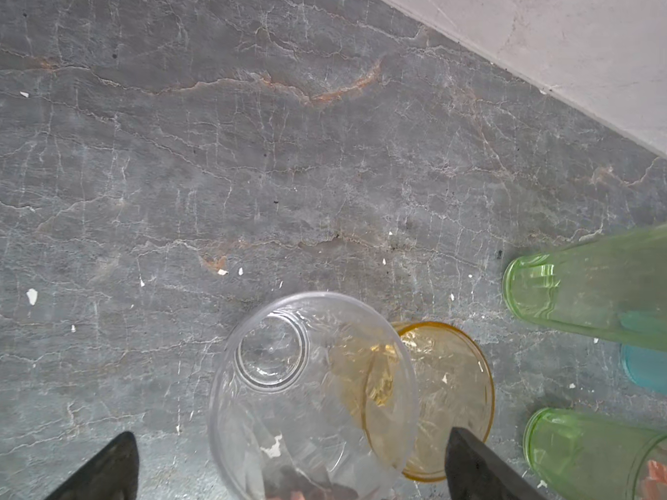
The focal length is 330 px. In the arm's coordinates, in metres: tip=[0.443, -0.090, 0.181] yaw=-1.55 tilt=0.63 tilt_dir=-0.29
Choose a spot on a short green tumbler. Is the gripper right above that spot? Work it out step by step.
Short green tumbler: pixel (636, 475)
Where the gripper would land: (243, 365)
Offset right in the picture: about 0.250 m
Offset up in the picture: about -0.064 m
Picture right, in the arm's axes = (cos(yaw), sin(yaw)) = (cos(-1.55), sin(-1.55)) = (0.021, -1.000)
Picture up, in the arm's axes = (-sin(yaw), cos(yaw)) = (1.000, 0.021)
Move = offset right * picture right + offset up * picture up = 0.250 * (0.021, -1.000) + (-0.064) * (1.000, 0.021) = (-0.059, -0.251) m
New position = tip + move = (0.443, -0.090) + (-0.059, -0.251) = (0.384, -0.341) m
Length of the move = sqrt((-0.059)^2 + (-0.251)^2) = 0.258 m
Lined up (within 0.02 m)? 0.258 >= 0.02, so no
